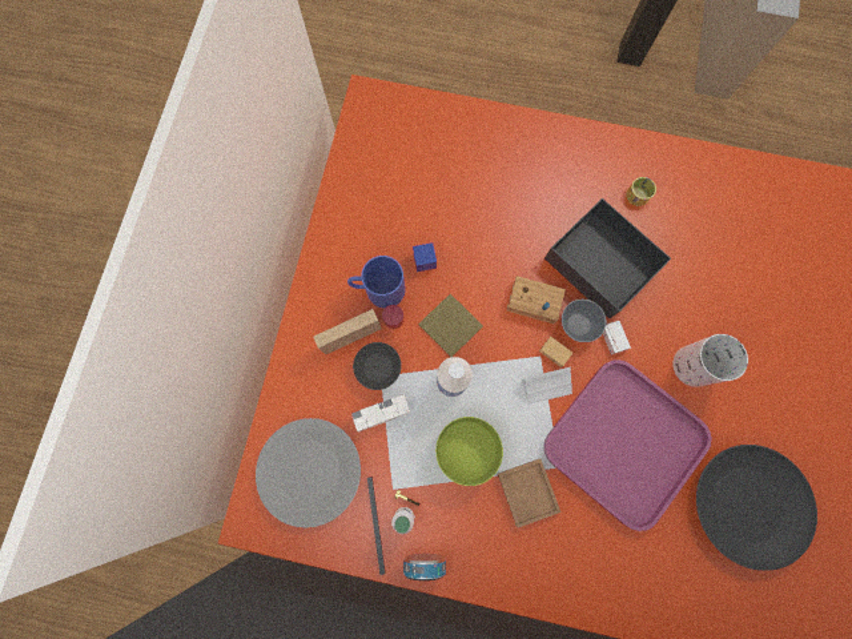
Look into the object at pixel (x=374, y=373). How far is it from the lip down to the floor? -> 2.6 centimeters
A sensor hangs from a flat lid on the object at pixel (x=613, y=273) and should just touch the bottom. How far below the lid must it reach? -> 6.8 centimeters
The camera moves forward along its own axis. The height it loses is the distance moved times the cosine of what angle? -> 13°
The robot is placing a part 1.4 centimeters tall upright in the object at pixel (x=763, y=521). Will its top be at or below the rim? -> Yes
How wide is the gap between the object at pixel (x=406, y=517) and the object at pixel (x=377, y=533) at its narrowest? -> 3.3 centimeters
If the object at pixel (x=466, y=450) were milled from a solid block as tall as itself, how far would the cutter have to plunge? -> 6.4 centimeters
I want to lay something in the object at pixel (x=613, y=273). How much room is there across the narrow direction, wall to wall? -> 16.8 centimeters
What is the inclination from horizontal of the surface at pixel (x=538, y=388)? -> 40°
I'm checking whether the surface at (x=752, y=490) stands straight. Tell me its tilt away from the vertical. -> 90°
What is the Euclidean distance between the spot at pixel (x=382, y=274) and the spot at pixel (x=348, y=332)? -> 18.8 centimeters
